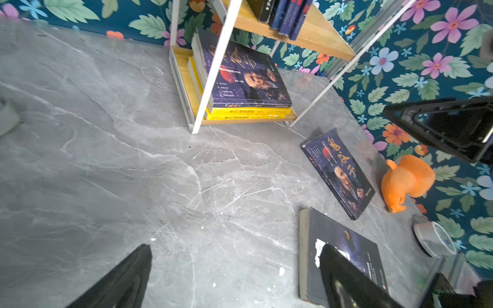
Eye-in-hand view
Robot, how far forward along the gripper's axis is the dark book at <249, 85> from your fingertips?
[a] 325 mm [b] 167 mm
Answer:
[a] 325 mm
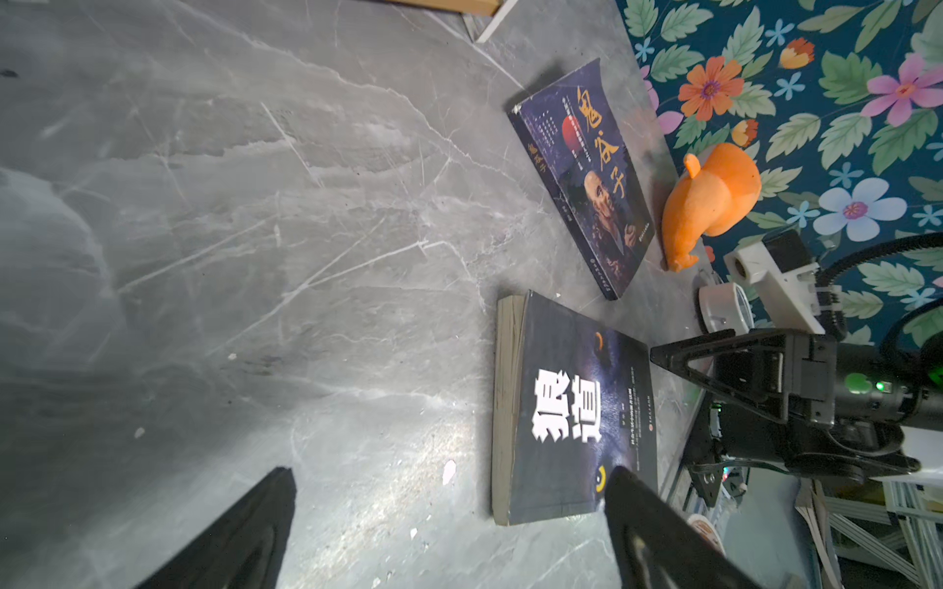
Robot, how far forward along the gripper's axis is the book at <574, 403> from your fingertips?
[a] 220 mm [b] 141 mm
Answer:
[b] 141 mm
